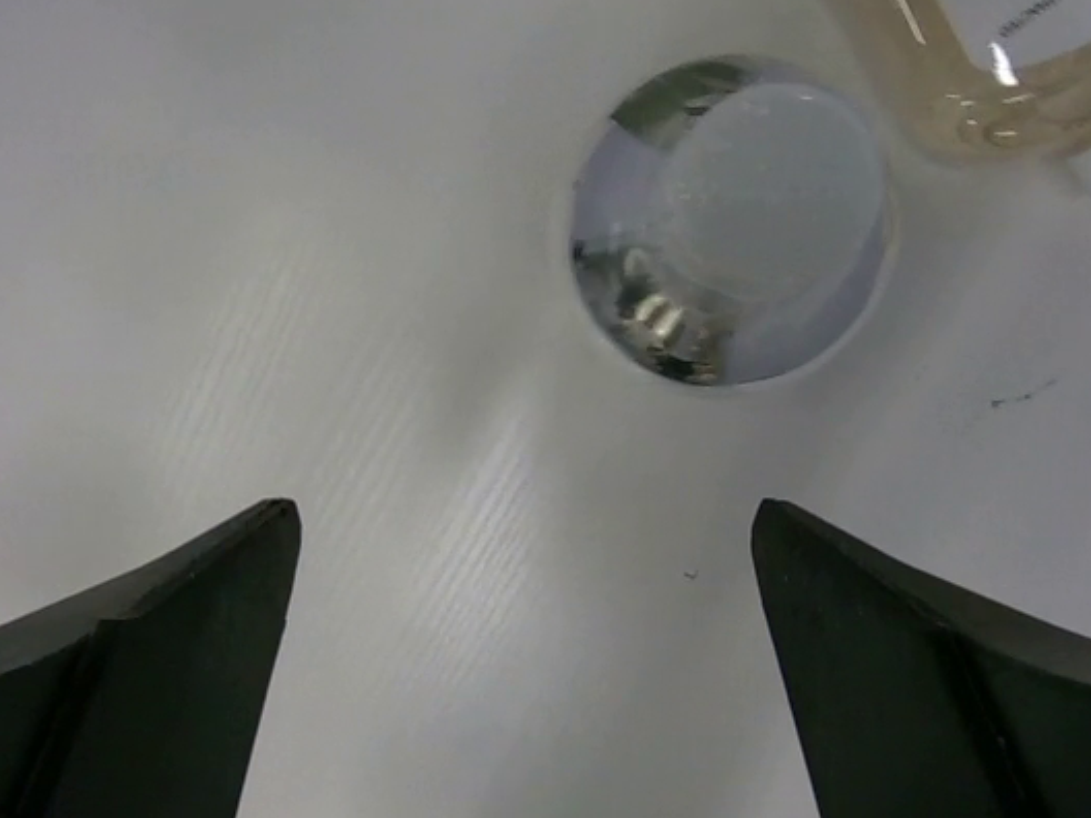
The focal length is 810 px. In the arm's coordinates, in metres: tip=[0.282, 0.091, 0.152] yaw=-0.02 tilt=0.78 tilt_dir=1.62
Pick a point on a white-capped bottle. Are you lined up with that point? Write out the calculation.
White-capped bottle: at (1015, 32)
Where the gripper would land if lowered vertically: (555, 431)
Gap right in the picture ≈ 0.131 m
Gap up in the picture ≈ 0.117 m
Picture right, in the arm's axes = (cos(yaw), sin(yaw)) = (cos(-0.02), sin(-0.02)) = (1.000, -0.020)
Picture up, in the arm's axes = (-sin(yaw), cos(yaw)) = (0.020, 1.000)
Move = gap right · picture right + gap up · picture up = 0.131 · (1.000, -0.020) + 0.117 · (0.020, 1.000) = (0.133, 0.114) m
Target = tip + move = (0.282, 0.091) + (0.133, 0.114) = (0.415, 0.205) m
Distance to move = √(0.133² + 0.114²) = 0.175 m
Lined up (within 0.02 m)? 0.175 ≥ 0.02, so no
